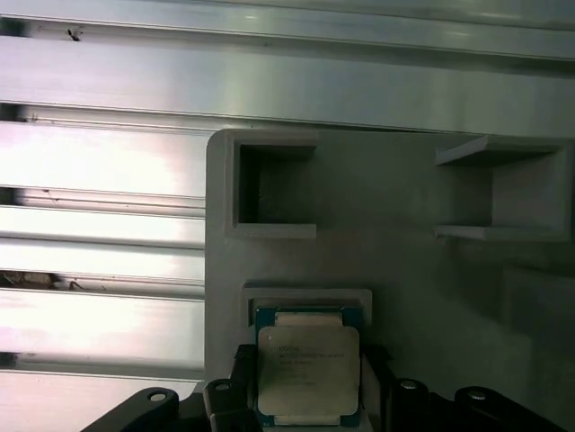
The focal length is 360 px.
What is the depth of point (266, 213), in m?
0.164
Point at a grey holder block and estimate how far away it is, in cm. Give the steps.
Pixel: (532, 175)
Endpoints: (504, 140), (504, 240)
Size in pixels = 240 − 140 = 100 px
Physical size ≈ 3.6 cm
Distance = focal length × physical size ÷ size in pixels = 360 × 3.6 ÷ 100 = 13.0 cm
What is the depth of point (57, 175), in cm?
16.9
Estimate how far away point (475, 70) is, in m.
0.172
